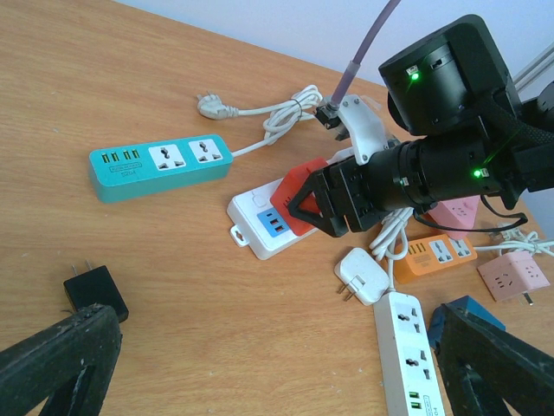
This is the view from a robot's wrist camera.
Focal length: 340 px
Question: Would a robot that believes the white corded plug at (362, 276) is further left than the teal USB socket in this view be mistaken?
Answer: yes

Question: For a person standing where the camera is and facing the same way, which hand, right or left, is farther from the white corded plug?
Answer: left

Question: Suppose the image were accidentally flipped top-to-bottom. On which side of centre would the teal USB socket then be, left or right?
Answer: left

